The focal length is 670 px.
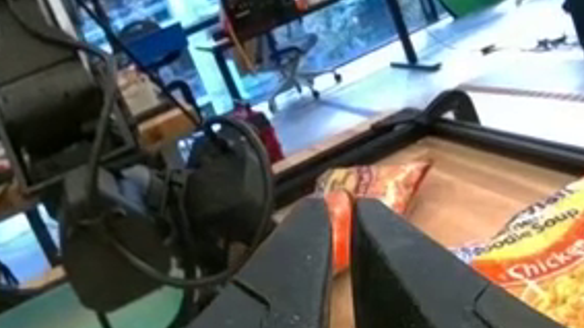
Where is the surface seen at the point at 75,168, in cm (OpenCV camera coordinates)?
(-13.0, 0.2, 40.1)

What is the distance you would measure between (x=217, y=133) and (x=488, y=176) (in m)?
0.352

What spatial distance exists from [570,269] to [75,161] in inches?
11.34

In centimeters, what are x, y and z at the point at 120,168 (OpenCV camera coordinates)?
(-10.7, 0.2, 42.1)

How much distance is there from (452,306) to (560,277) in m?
0.318

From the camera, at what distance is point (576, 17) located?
334.1 cm

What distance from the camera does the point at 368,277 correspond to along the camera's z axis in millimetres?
91

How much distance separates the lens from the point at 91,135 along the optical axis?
0.422m

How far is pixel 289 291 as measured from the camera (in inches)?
2.90

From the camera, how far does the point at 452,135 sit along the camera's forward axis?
825 millimetres

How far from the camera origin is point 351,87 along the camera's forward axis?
364.8 centimetres

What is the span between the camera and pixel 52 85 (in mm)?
407

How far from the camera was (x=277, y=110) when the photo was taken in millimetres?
3767

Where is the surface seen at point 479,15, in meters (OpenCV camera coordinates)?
(1.167, -0.927, 4.124)

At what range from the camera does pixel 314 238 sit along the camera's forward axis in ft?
0.291

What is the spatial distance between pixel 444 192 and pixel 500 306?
0.647 meters
